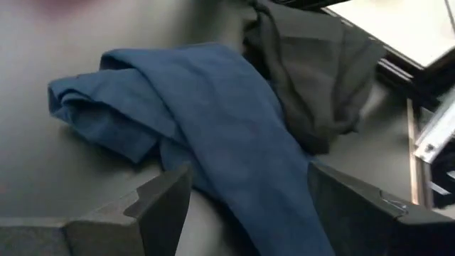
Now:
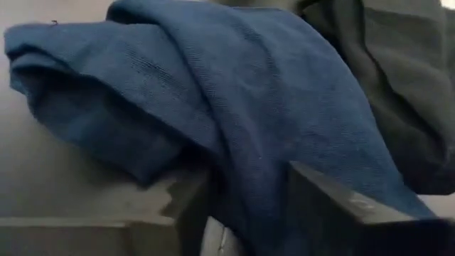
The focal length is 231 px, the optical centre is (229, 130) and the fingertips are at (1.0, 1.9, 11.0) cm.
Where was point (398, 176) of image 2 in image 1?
[297, 145]
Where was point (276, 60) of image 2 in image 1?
[212, 82]
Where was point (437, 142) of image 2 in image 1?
[312, 122]
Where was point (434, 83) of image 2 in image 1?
[315, 84]
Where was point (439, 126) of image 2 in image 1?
[314, 113]
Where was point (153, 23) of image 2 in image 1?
[132, 68]
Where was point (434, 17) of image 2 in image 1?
[329, 38]
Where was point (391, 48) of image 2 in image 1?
[298, 62]
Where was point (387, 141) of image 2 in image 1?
[289, 124]
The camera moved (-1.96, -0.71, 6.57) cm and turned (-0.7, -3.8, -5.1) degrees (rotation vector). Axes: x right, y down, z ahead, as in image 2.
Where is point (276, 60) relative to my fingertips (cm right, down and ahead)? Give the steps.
In image 1: (212, 82)
Lens distortion: small
Without the rotation = (212, 82) rotated by (0.7, 3.8, 5.1) degrees = (232, 79)
Parallax in x = 232 - 276 = -44 px
Pixels from centre = 232 - 229 = 3 px
Depth = (focal length * move right - pixels from centre * move ahead) / parallax = (231 * (-1.96) - 3 * 6.57) / (-44) = (-452.76 - 19.71) / (-44) = -472.47 / (-44) = 10.7 cm
Right of the camera = (x - centre x) * depth / focal length = (276 - 229) * 10.7 / 231 = 2.2 cm
Down from the camera = (y - centre y) * depth / focal length = (60 - 130) * 10.7 / 231 = -3.2 cm
From the fingertips = (right, down, depth) - fingertips = (2.2, -3.2, 10.7) - (1.0, 1.9, 11.0) = (1.2, -5.1, -0.3) cm
Between the fingers? no
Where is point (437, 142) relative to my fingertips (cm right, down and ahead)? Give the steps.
In image 1: (312, 122)
Lens distortion: small
Without the rotation = (312, 122) rotated by (0.7, 3.8, 5.1) degrees = (330, 127)
Parallax in x = 330 - 437 = -107 px
Pixels from centre = 330 - 229 = 101 px
Depth = (focal length * move right - pixels from centre * move ahead) / parallax = (231 * (-1.96) - 101 * 6.57) / (-107) = (-452.76 - 663.57) / (-107) = -1116.33 / (-107) = 10.4 cm
Right of the camera ≈ 9.5 cm
Down from the camera ≈ 0.6 cm
From the fingertips = (right, down, depth) - fingertips = (9.5, 0.6, 10.4) - (1.0, 1.9, 11.0) = (8.5, -1.3, -0.6) cm
Between the fingers? no
